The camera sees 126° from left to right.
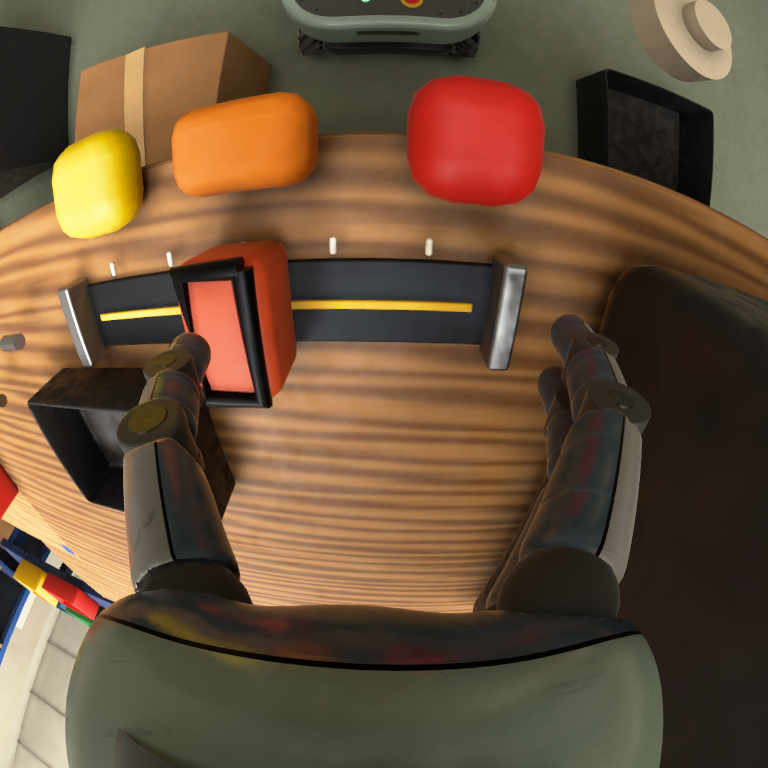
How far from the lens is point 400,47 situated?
0.58 meters

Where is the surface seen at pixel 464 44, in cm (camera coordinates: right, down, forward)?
(20.5, -86.5, 57.5)

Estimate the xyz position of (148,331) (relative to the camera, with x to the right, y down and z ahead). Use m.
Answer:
(-0.179, -0.040, 0.222)

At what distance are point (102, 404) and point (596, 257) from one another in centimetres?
36.5

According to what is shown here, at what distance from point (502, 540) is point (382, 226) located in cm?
36.8

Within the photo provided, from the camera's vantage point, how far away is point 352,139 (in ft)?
0.53

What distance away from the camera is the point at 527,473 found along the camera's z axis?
30.9 cm

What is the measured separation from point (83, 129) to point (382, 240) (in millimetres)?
978

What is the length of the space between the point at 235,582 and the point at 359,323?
0.18 meters

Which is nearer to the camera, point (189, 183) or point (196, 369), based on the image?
point (196, 369)

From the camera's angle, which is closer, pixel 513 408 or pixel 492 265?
pixel 492 265

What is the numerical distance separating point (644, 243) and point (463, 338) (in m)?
0.15

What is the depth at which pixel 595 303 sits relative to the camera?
8.38 inches

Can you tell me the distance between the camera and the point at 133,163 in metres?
0.14

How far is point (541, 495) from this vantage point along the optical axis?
8.2cm

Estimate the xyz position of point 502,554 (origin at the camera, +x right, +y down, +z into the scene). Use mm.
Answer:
(154, 221, 399)

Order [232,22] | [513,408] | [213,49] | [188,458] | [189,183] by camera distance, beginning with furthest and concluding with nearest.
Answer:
1. [232,22]
2. [213,49]
3. [513,408]
4. [189,183]
5. [188,458]

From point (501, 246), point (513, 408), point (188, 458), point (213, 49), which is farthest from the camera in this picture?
point (213, 49)

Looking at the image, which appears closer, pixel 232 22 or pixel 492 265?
pixel 492 265

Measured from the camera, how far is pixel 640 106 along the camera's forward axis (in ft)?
2.15

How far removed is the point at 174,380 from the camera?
0.09 m

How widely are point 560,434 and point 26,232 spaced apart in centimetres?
40.3

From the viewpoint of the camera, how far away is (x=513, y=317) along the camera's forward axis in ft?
0.63
